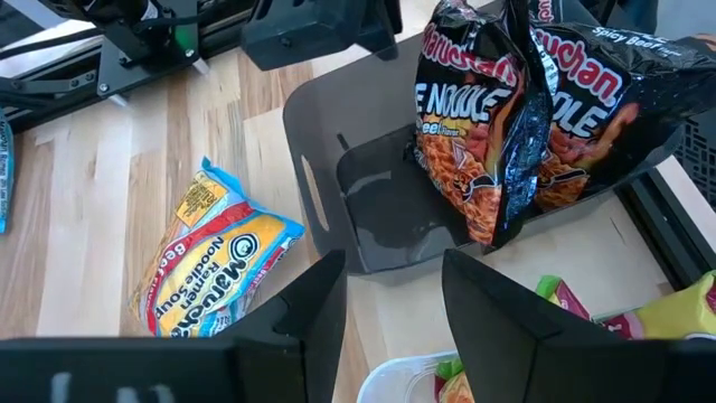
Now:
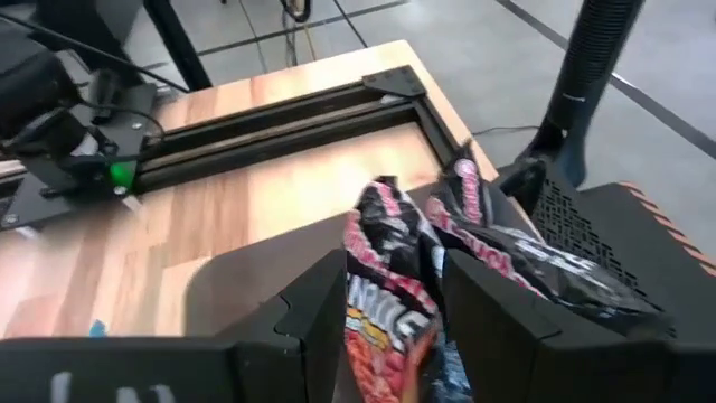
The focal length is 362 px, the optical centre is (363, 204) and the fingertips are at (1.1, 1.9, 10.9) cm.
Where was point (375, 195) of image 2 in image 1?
[449, 10]
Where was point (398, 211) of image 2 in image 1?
[475, 14]
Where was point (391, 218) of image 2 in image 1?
[470, 19]
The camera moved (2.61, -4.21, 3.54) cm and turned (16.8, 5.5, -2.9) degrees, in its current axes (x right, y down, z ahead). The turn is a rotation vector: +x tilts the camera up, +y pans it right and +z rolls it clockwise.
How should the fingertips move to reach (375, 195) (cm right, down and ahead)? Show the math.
Same point in image 1: (449, 10)
Lens distortion: small
Corrected for the turn = (449, 10) rotated by (-16.8, -5.5, 2.9) degrees = (412, 136)
Disparity in y = 136 - 195 = -59 px
Pixels from centre = 136 - 204 = -68 px
Depth = (focal length * move down - pixels from centre * move ahead) / disparity = (362 * (-4.21) - (-68) * 3.54) / (-59) = (-1524.02 - (-240.72)) / (-59) = -1283.3 / (-59) = 21.8 cm
Right of the camera = (x - centre x) * depth / focal length = (375 - 363) * 21.8 / 362 = 0.7 cm
Down from the camera = (y - centre y) * depth / focal length = (195 - 204) * 21.8 / 362 = -0.5 cm
Offset = (right, down, depth) - fingertips = (0.7, -0.5, 21.8) - (1.1, 1.9, 10.9) = (-0.4, -2.4, 10.9) cm
Is that point where the fingertips would close? no
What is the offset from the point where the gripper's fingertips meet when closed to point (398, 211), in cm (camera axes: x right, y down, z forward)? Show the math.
Same point in image 1: (475, 14)
Lens distortion: small
Corrected for the turn = (475, 14) rotated by (-16.8, -5.5, 2.9) degrees = (435, 141)
Disparity in y = 141 - 211 = -70 px
Pixels from centre = 141 - 204 = -63 px
Depth = (focal length * move down - pixels from centre * move ahead) / disparity = (362 * (-4.21) - (-63) * 3.54) / (-70) = (-1524.02 - (-223.02)) / (-70) = -1301 / (-70) = 18.6 cm
Right of the camera = (x - centre x) * depth / focal length = (398 - 363) * 18.6 / 362 = 1.8 cm
Down from the camera = (y - centre y) * depth / focal length = (211 - 204) * 18.6 / 362 = 0.4 cm
Offset = (right, down, depth) - fingertips = (1.8, 0.4, 18.6) - (1.1, 1.9, 10.9) = (0.7, -1.5, 7.7) cm
Is that point where the fingertips would close? no
